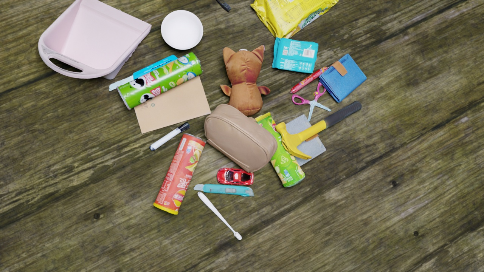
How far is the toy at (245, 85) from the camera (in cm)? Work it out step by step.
Edges: (245, 49), (245, 115)
Actual size across the view ≈ 19.0 cm
Size in the image = 115 − 49 = 66 px
Focal length ≈ 350 px
Distance = focal length × actual size / size in the image = 350 × 19.0 / 66 = 100.8 cm
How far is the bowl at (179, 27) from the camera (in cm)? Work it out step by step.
Edges: (160, 29), (203, 29)
Actual size across the view ≈ 12.5 cm
Size in the image = 203 − 160 = 43 px
Distance = focal length × actual size / size in the image = 350 × 12.5 / 43 = 101.7 cm
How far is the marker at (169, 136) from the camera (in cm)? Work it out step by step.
Edges: (149, 149), (189, 124)
Actual size across the view ≈ 13.3 cm
Size in the image = √((189 − 149)² + (149 − 124)²) = 47 px
Distance = focal length × actual size / size in the image = 350 × 13.3 / 47 = 99.0 cm
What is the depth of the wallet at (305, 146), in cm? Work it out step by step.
Edges: (291, 120), (313, 158)
Actual size across the view ≈ 13.1 cm
Size in the image = √((313 − 291)² + (158 − 120)²) = 44 px
Distance = focal length × actual size / size in the image = 350 × 13.1 / 44 = 104.2 cm
